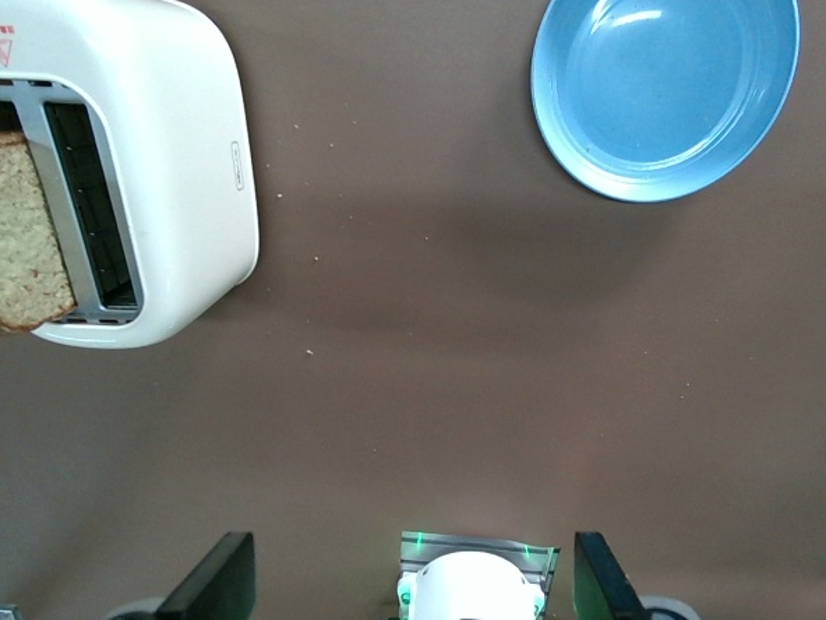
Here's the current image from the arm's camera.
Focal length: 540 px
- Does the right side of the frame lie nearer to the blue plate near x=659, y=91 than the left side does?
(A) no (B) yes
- (B) yes
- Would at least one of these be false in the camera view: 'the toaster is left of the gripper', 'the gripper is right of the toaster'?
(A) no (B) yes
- (A) no
